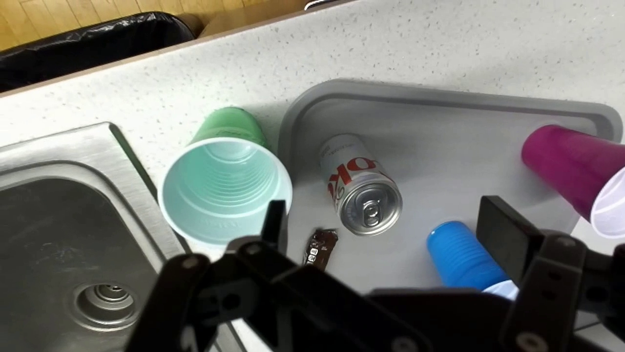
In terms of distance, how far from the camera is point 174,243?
0.40 meters

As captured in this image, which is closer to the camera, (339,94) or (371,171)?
(371,171)

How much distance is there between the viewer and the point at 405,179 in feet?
1.36

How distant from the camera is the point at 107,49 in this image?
0.62m

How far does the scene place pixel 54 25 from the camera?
99.8 centimetres

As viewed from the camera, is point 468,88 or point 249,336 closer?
point 468,88

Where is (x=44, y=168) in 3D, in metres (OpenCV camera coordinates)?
(-0.252, -0.007, 0.335)

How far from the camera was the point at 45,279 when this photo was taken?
409 mm

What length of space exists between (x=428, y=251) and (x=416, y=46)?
267mm

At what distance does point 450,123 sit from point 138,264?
38.6 cm

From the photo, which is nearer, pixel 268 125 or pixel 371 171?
pixel 371 171

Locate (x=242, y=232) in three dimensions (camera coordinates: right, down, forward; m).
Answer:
(-0.057, 0.045, 0.285)

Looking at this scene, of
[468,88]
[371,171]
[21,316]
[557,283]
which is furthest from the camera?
[21,316]

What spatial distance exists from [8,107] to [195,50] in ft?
0.54

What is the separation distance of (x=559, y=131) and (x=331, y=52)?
0.897 feet

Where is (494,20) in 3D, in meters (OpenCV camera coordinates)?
(0.172, -0.149, 0.344)

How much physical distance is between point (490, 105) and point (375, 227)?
0.20 meters

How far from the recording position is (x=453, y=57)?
1.165 feet

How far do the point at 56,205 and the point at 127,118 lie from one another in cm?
12.4

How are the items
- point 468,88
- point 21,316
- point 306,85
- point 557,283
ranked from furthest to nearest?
point 21,316
point 468,88
point 306,85
point 557,283

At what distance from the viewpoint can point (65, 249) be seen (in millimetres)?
390

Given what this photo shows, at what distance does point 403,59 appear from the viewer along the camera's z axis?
1.138 feet

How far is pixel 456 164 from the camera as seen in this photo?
1.365ft
